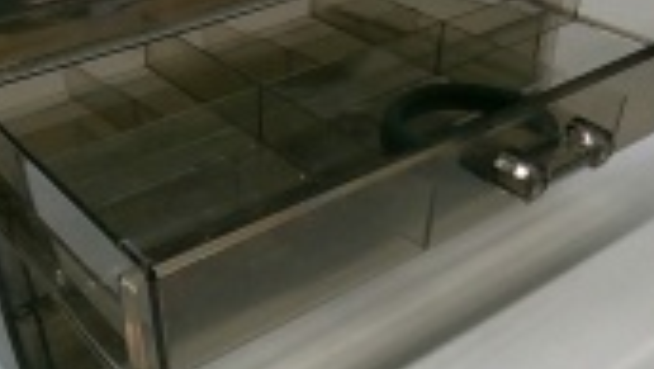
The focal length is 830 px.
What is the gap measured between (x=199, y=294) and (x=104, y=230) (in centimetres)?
2.3

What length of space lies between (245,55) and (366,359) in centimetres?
10.6

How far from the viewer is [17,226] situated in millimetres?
207

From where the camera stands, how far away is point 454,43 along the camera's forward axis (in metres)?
0.296

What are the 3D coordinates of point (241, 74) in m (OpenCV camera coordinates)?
(-0.028, -0.035, 0.270)

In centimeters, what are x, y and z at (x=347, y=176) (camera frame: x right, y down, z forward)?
(0.4, -0.1, 18.2)

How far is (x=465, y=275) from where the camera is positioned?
31.1 cm

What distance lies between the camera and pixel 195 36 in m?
0.248

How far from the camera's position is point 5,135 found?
19.2cm

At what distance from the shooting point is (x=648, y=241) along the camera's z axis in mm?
330

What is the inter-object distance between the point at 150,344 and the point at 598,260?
21.1cm

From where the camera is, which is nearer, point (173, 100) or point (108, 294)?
point (108, 294)

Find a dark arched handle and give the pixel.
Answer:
(469, 123)

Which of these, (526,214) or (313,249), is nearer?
(313,249)

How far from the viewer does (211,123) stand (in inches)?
9.80

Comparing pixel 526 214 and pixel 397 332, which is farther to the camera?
pixel 526 214

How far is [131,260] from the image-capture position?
0.153m

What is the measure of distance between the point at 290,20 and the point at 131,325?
0.142 metres
